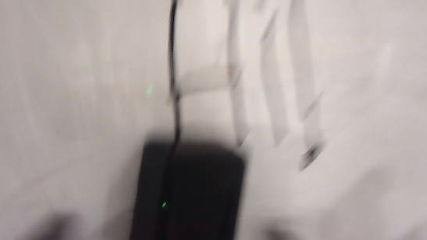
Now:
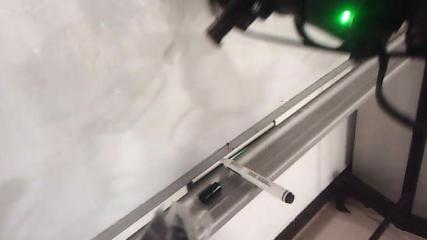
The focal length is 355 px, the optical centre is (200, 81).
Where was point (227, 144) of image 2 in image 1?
out of view
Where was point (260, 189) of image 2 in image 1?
out of view
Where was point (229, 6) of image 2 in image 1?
moved
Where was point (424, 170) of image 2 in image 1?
out of view
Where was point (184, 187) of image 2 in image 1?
out of view
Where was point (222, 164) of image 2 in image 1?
out of view
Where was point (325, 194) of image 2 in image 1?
out of view
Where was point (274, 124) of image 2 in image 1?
out of view
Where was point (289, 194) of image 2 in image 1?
out of view
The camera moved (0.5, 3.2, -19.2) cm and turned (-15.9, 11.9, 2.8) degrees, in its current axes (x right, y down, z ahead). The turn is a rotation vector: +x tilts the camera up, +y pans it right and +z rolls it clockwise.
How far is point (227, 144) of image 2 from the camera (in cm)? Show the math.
Match in image 1: out of view, so can't triangulate
Estimated depth ≈ 54.1 cm
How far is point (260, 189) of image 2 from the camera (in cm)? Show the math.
Match in image 1: out of view, so can't triangulate
Estimated depth ≈ 49.8 cm
